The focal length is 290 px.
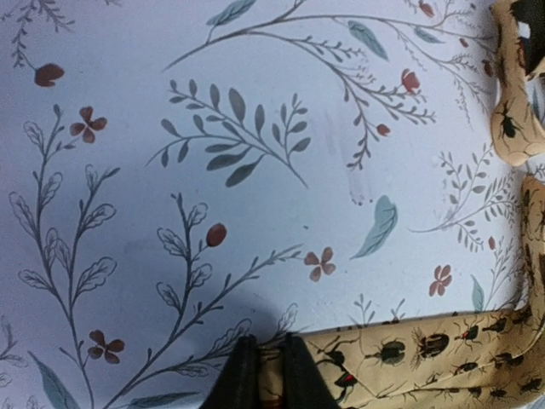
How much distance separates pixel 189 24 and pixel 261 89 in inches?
1.39

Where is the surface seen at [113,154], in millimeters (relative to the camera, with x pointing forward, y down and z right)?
(82, -14, -49)

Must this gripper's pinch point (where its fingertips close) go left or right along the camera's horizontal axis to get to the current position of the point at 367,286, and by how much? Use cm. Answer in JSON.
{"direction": "right", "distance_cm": 3.8}

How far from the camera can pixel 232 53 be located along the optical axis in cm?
9.1

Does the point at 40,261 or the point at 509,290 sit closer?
the point at 40,261

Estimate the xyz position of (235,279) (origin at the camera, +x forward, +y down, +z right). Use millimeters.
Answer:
(93, 26, -11)

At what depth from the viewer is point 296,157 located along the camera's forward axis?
9.8 centimetres

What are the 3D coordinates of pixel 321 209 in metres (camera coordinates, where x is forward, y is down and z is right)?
(0.101, 0.003, 0.018)

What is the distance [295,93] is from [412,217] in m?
0.07

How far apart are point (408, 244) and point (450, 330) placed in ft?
0.20

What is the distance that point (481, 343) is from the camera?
12.6 centimetres

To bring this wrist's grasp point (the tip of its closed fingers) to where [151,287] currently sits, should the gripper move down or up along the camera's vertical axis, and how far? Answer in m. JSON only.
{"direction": "up", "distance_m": 0.024}

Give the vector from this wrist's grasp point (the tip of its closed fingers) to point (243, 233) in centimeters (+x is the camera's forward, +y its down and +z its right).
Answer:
(0.0, -4.1, -0.9)

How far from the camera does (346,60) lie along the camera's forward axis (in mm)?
102

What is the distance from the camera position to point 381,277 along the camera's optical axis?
109mm

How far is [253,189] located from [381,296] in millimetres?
69

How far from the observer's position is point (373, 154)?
106mm

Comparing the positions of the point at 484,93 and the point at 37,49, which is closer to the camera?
the point at 37,49

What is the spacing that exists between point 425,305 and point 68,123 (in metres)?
0.16

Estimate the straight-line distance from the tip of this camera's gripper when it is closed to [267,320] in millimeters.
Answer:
10

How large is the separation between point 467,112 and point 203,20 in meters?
0.13

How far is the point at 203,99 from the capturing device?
8.9 cm

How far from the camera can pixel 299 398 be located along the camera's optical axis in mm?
57

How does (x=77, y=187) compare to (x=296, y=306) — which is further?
(x=296, y=306)

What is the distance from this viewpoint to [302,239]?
9.9 cm
